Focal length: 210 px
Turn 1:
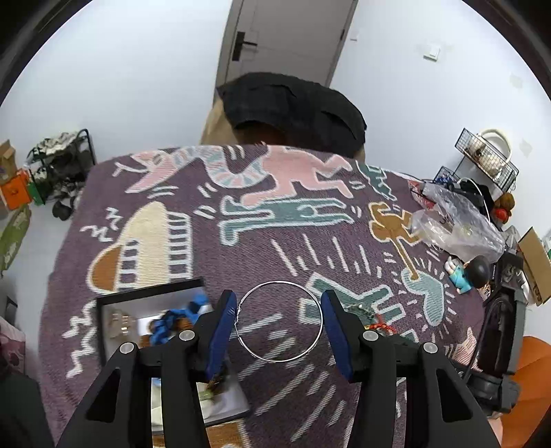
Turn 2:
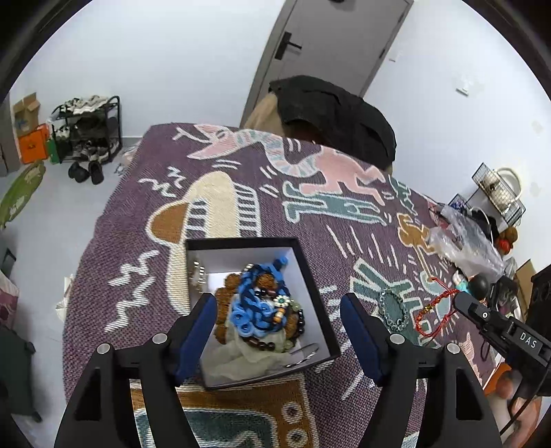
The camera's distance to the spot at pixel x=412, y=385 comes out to 46 mm.
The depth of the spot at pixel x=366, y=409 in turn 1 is 42 mm.
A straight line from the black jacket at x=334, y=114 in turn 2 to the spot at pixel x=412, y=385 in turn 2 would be 694 mm long.
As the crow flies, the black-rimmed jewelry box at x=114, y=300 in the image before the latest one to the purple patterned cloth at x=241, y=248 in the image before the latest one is 166 mm.
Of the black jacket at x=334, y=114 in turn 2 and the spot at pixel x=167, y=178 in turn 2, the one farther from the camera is the black jacket at x=334, y=114 in turn 2.
